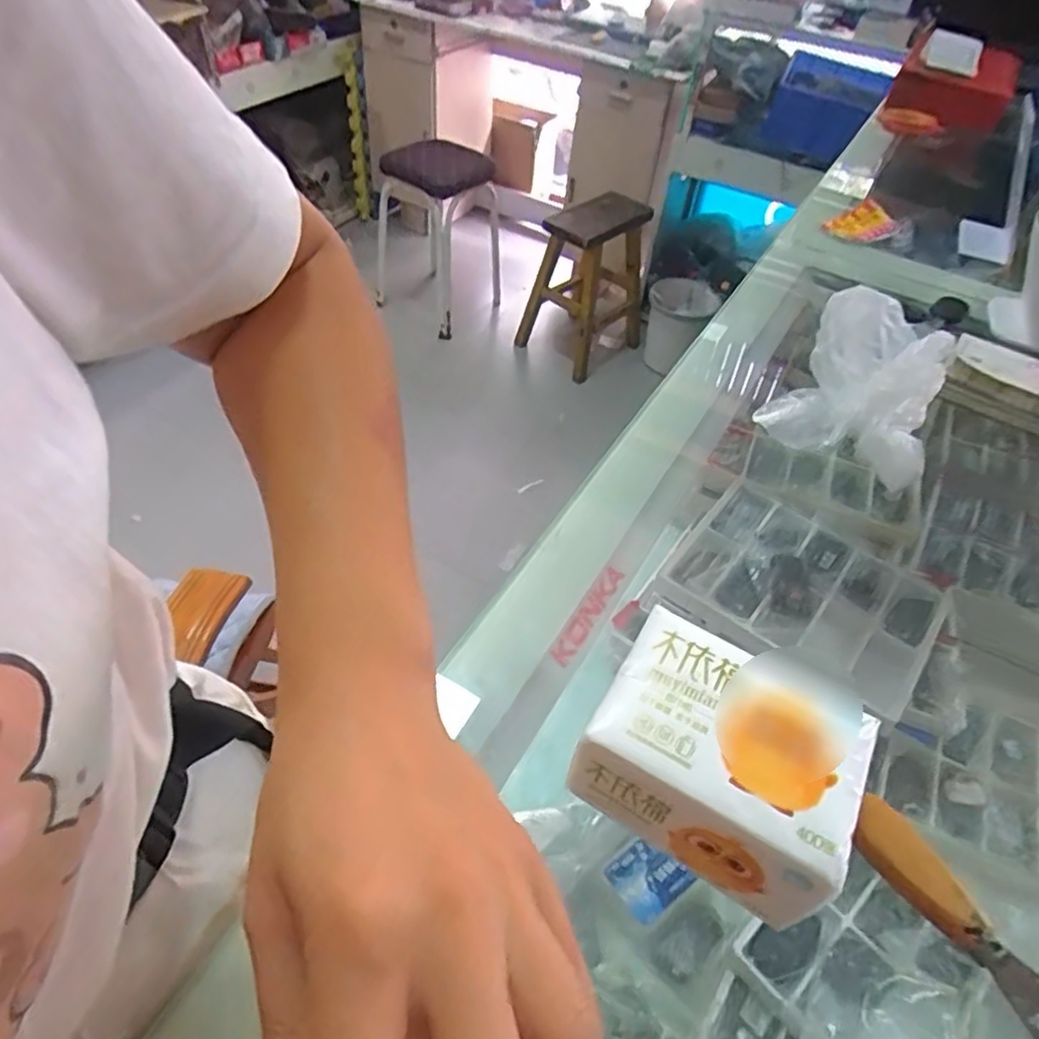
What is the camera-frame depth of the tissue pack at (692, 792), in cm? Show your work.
Edge pixels: (579, 739), (846, 879)
Real size across the line of sight ≈ 14.3 cm
Size in the image = √((846 - 579)² + (879 - 739)²) = 301 px
Focal length ≈ 670 px
Depth = focal length · real size / size in the image = 670 · 14.3 / 301 = 31.8 cm
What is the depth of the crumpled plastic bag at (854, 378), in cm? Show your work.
Edge pixels: (873, 288), (793, 449)
Real size across the line of sight ≈ 14.5 cm
Size in the image = √((873 - 793)² + (449 - 288)²) = 180 px
Depth = focal length · real size / size in the image = 670 · 14.5 / 180 = 54.0 cm
